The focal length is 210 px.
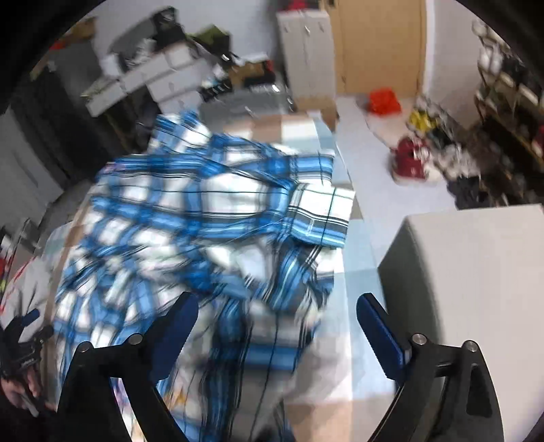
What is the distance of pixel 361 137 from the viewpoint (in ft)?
3.222

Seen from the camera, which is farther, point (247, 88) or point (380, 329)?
point (247, 88)

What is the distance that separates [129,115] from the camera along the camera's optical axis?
124.3 cm

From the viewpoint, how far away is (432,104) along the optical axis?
100.6 centimetres

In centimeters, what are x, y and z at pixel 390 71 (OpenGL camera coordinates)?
(90.2, 132.8, -111.7)

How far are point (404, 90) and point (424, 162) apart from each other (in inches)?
42.05

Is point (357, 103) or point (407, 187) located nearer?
point (407, 187)

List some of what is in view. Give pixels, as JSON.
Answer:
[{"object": "white block", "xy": [469, 272]}, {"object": "shirt", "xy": [190, 218]}]

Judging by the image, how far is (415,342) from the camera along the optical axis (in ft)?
0.205

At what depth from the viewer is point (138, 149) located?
130.7 centimetres

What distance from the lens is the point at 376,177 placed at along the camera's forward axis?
802mm

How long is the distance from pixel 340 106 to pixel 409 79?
788 mm

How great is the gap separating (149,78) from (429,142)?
1.641 meters

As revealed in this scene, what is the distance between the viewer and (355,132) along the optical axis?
101.4cm

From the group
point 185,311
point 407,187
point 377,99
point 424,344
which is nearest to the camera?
point 424,344

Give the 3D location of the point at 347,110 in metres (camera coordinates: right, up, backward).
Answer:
(0.473, 0.849, -1.185)

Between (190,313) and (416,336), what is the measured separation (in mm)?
104

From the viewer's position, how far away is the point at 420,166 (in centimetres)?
74.3
